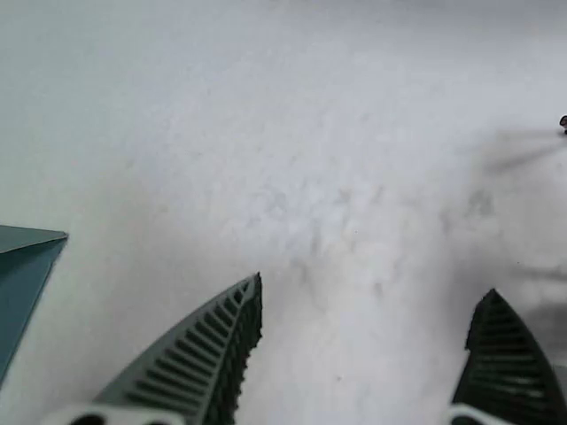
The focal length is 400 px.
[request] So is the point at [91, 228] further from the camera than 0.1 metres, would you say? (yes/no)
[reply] Yes.
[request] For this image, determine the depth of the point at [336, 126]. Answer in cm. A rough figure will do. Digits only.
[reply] 23
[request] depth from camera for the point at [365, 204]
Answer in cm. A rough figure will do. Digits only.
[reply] 21
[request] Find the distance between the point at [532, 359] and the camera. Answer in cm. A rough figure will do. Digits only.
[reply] 9
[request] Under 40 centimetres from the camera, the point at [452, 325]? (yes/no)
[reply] Yes.
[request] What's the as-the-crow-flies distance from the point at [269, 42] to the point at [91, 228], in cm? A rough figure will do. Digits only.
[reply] 15
